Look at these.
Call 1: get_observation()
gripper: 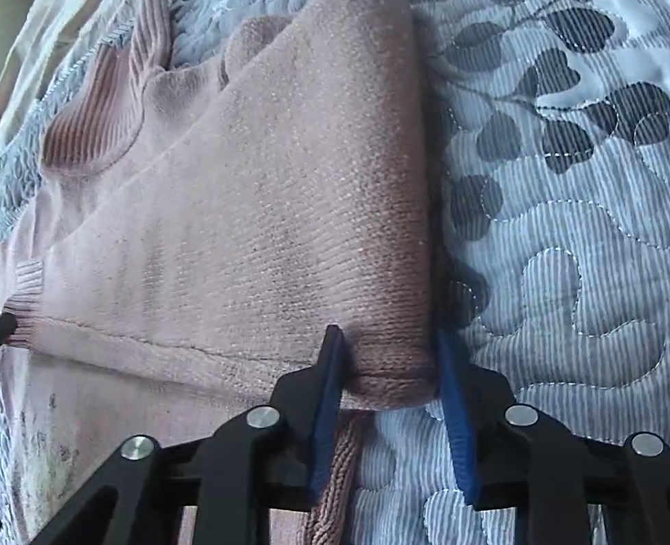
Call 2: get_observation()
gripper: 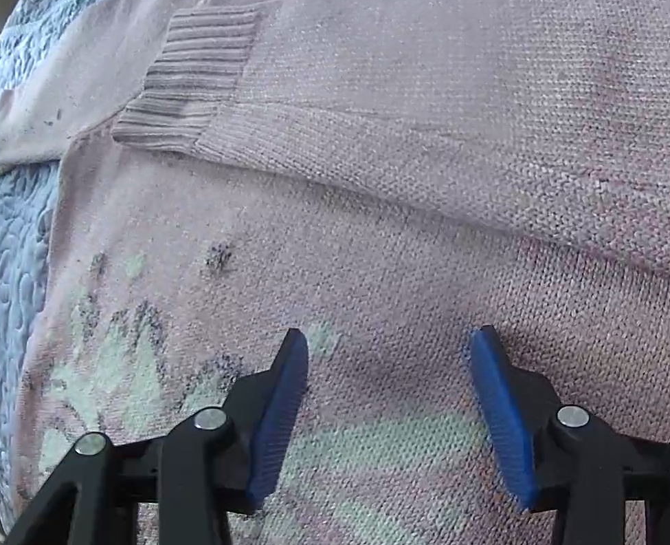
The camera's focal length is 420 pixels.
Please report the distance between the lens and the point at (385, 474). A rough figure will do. 12 cm
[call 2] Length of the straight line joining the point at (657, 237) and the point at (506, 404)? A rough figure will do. 6 cm
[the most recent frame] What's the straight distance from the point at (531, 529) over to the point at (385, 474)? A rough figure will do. 5 cm
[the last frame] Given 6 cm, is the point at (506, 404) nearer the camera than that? No
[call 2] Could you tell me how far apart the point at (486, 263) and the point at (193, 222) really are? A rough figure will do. 12 cm
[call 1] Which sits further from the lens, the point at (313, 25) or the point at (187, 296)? The point at (187, 296)
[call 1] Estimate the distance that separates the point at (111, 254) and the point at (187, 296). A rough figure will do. 11 cm
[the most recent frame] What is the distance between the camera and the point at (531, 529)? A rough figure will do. 9 cm
